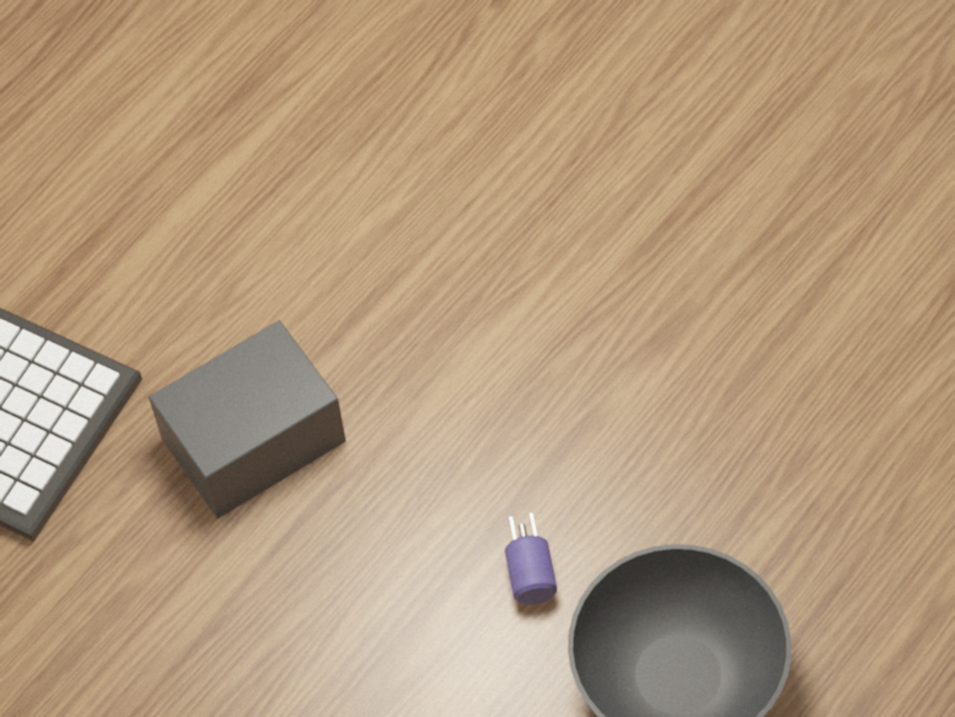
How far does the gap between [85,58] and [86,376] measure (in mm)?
262

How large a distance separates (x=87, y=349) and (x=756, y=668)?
478 millimetres

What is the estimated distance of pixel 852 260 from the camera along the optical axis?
1.789m

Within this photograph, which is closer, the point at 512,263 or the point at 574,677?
the point at 574,677

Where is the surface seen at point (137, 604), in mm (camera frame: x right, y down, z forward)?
(-209, 152, 1691)

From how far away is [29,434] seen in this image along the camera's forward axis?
173.4 cm

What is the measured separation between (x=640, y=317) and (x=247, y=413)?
10.58 inches

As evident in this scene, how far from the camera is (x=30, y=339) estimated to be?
5.804 ft

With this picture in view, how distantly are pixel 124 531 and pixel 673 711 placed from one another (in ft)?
1.187

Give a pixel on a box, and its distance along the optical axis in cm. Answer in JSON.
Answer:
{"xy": [248, 418], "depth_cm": 168.6}

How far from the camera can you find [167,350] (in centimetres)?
178.0

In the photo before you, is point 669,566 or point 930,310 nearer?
point 669,566

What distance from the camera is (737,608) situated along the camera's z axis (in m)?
1.649

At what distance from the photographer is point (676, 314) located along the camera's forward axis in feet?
5.824

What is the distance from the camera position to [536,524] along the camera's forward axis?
170.5 cm

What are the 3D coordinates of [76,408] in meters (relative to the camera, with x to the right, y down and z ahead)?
(-0.255, 0.032, 1.742)

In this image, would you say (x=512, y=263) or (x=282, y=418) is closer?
(x=282, y=418)

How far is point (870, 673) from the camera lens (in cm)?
164.5
